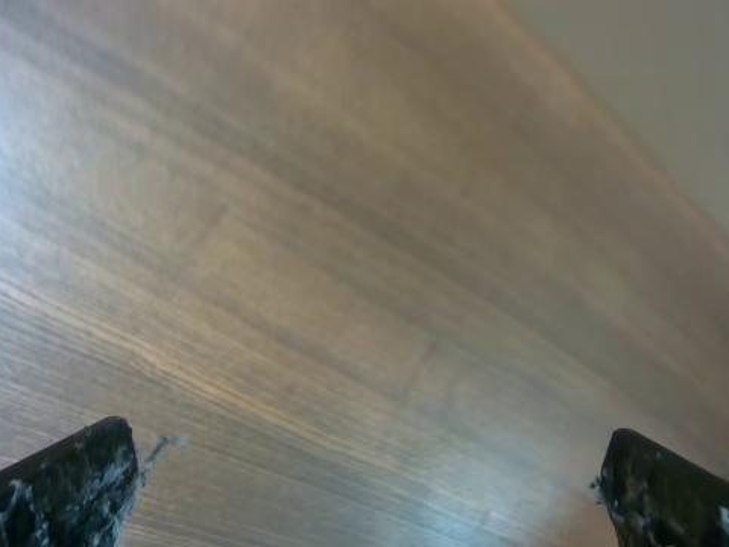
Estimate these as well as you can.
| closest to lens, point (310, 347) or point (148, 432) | point (148, 432) |
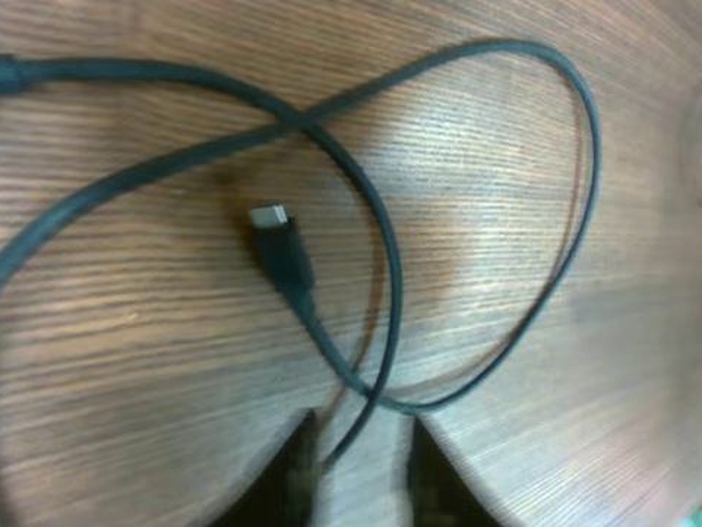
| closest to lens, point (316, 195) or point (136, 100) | point (136, 100) |
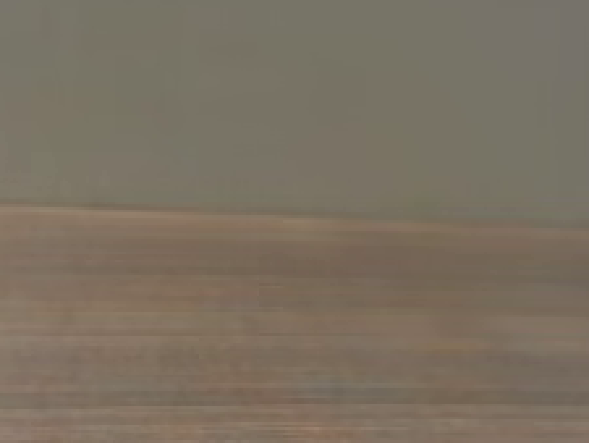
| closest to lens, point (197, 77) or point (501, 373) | point (501, 373) |
